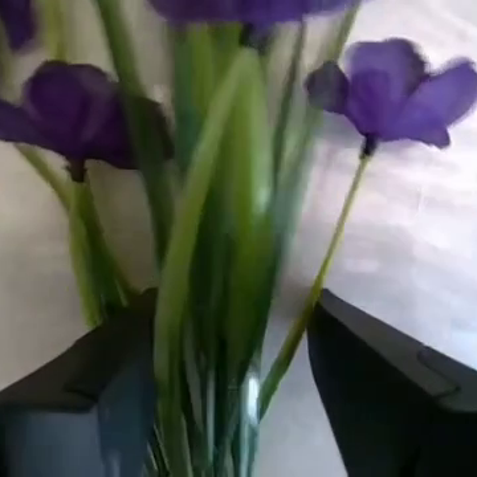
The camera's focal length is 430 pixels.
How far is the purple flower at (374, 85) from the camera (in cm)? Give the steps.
Physical size ≈ 3.5 cm
Opposite edges: (319, 68), (464, 115)
Apparent size = √((464 - 319)² + (115 - 68)²) = 152 px
Distance from the camera = focal length × physical size / apparent size = 430 × 3.5 / 152 = 9.9 cm
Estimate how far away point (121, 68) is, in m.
0.096
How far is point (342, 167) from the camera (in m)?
0.101
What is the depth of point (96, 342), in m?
0.073
